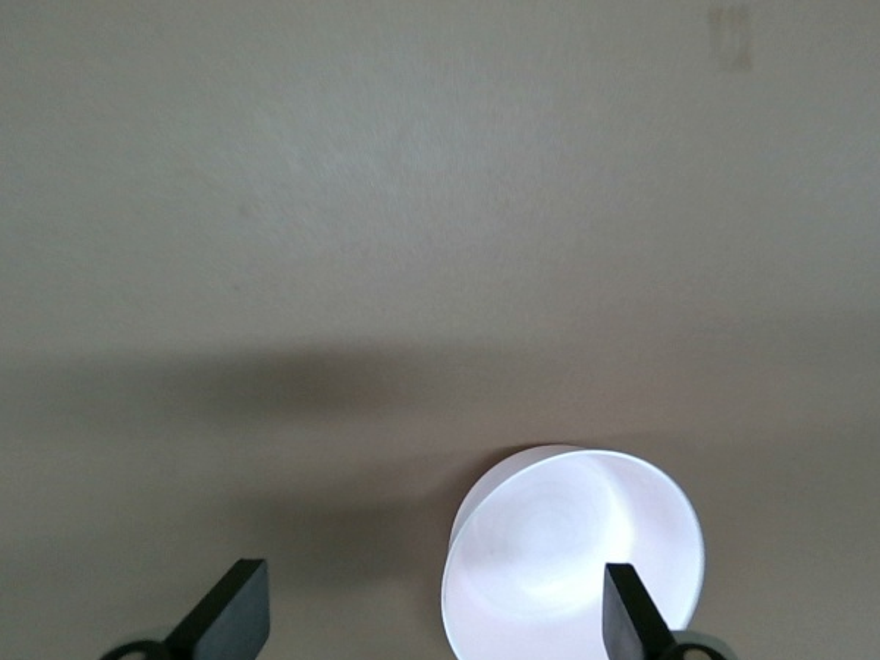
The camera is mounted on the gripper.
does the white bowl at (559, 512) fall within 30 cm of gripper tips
yep
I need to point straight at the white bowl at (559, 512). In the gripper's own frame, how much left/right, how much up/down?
right by 5.2 cm and down by 2.4 cm
